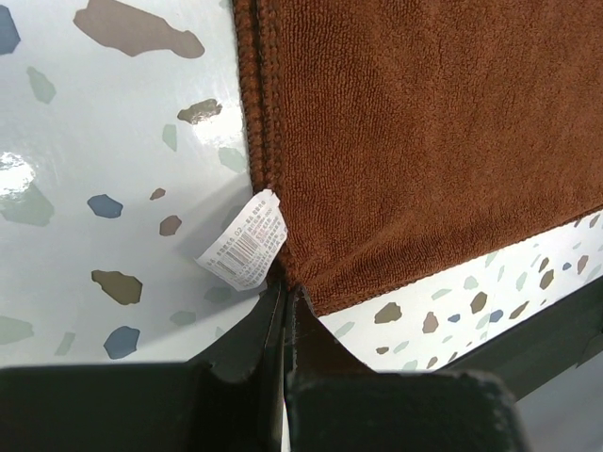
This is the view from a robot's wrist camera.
<question>Point <142, 51> is how far from the camera?</question>
<answer>about 100 mm</answer>
<question>Point <111, 299> is how far from the camera?</question>
<answer>about 129 mm</answer>
<question>Point <420, 128> is how far from the camera?</question>
<answer>about 148 mm</answer>
<question>Point <269, 262> is how far from the camera?</question>
<answer>about 135 mm</answer>
<question>Point <453, 333> is how far from the camera?</question>
<answer>about 246 mm</answer>
<question>Point <334, 308> is how far from the camera?</question>
<answer>about 168 mm</answer>
